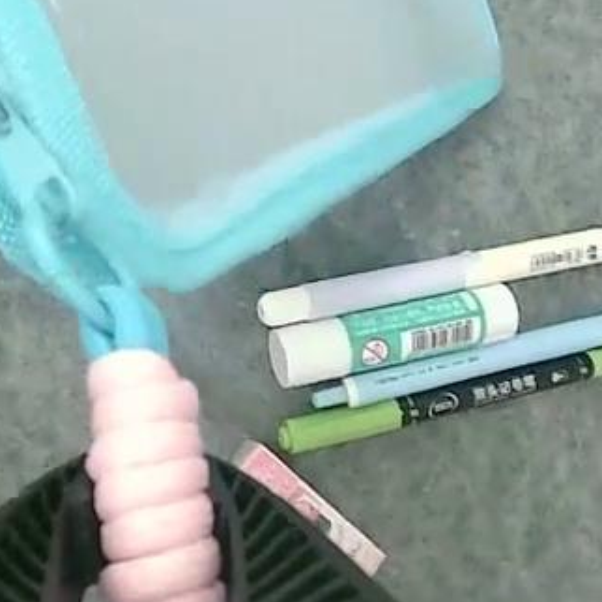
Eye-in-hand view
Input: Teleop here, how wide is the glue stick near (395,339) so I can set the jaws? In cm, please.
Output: 1.9 cm.
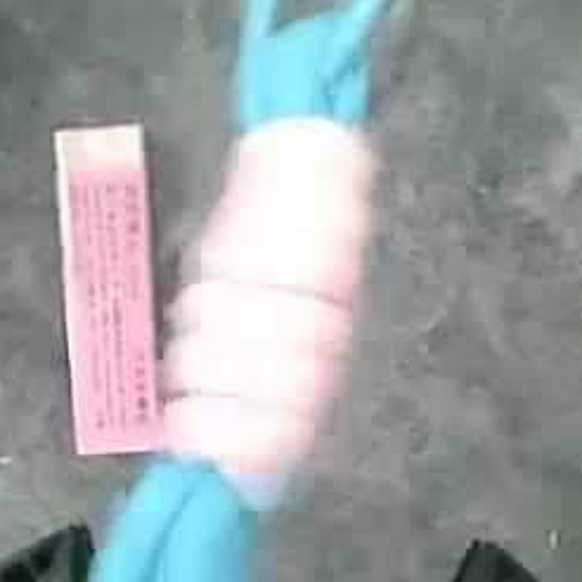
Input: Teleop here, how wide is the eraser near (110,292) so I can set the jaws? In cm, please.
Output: 1.6 cm.
